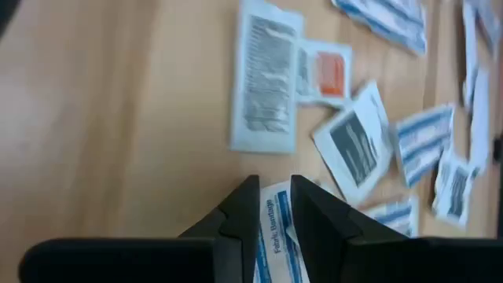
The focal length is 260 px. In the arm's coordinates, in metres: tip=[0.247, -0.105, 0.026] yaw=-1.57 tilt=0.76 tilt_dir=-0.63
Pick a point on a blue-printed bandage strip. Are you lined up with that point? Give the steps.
Blue-printed bandage strip: at (274, 235)
Spot straight below the gripper: (269, 189)
Error right in the picture ≈ 0.006 m
Error up in the picture ≈ -0.020 m
Picture right, in the arm's axes = (cos(yaw), sin(yaw)) = (cos(-1.57), sin(-1.57)) = (0.001, -1.000)
Picture up, in the arm's axes = (-sin(yaw), cos(yaw)) = (1.000, 0.001)
Move = error right × picture right + error up × picture up = 0.006 × (0.001, -1.000) + (-0.020) × (1.000, 0.001) = (-0.020, -0.006) m
Target = tip + move = (0.247, -0.105) + (-0.020, -0.006) = (0.227, -0.111) m
Distance to move = √((-0.020)² + (-0.006)²) = 0.021 m
Lined up (within 0.02 m)? 0.021 ≥ 0.02, so no
